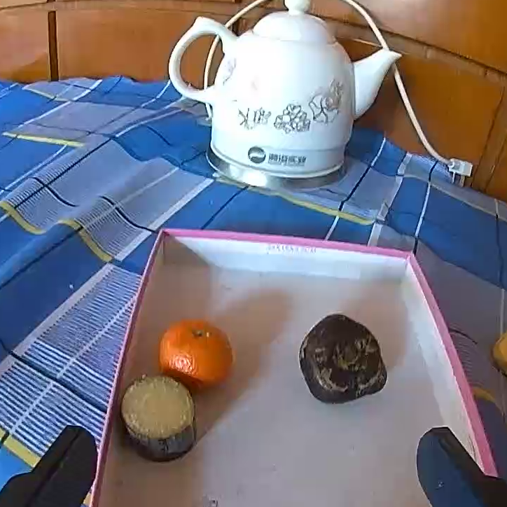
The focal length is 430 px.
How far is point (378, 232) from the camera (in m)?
0.362
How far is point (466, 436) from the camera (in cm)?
20.9
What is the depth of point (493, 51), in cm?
40.3
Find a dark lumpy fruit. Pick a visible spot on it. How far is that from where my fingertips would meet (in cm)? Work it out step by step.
Where the fingertips would meet: pixel (254, 420), depth ≈ 13.1 cm
Dark lumpy fruit: pixel (338, 356), depth ≈ 23.1 cm
Ahead = object depth − fingertip depth = 23.1 − 13.1 = 10.0 cm
Right of the fingertips ≈ 4.5 cm
Down from the fingertips ≈ -0.9 cm
Straight-line distance = √(ahead² + right² + down²) = √(10.0² + 4.5² + (-0.9)²) = 11.0 cm
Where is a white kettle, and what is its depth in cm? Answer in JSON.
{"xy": [288, 93], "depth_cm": 35.7}
